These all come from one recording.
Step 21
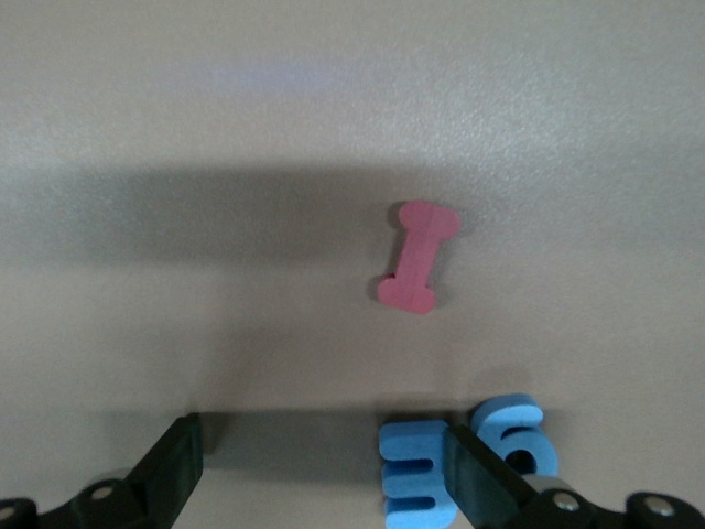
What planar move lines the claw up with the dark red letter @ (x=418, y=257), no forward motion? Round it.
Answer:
right by 0.03 m, then up by 0.07 m
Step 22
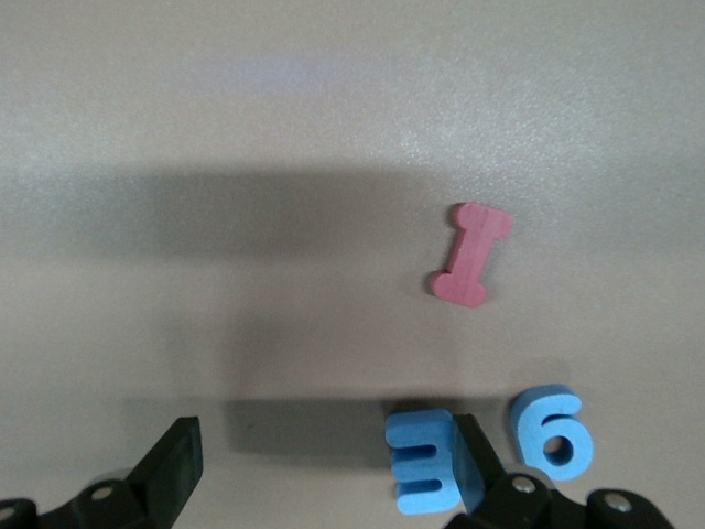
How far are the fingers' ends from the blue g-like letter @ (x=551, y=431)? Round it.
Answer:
0.08 m
